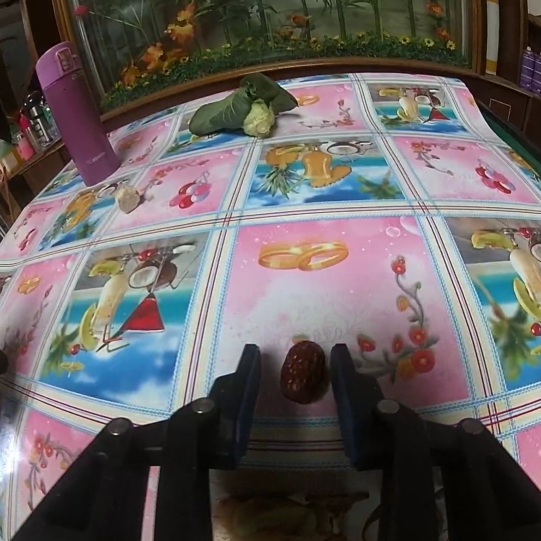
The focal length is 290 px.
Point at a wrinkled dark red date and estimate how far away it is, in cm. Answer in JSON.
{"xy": [302, 375], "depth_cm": 11.0}
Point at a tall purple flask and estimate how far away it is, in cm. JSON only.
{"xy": [75, 122], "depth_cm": 24.4}
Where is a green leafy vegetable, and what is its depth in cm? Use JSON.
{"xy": [242, 109], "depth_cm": 27.9}
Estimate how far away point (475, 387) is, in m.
0.106
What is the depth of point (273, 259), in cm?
17.1
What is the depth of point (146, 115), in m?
0.984
